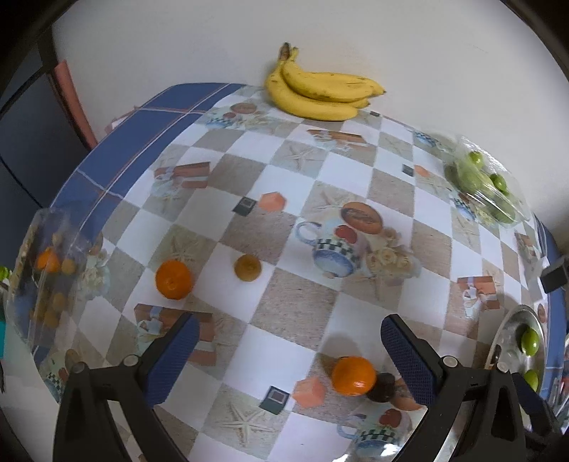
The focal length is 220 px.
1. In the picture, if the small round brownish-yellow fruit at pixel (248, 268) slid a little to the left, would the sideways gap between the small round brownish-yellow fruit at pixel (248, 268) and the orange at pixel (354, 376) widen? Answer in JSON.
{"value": "yes"}
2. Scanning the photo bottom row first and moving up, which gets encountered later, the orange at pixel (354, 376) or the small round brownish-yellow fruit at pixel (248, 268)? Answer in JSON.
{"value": "the small round brownish-yellow fruit"}
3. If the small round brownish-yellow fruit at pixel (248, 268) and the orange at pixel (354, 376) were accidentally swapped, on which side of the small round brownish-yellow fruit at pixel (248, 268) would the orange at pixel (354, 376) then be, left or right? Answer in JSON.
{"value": "left"}
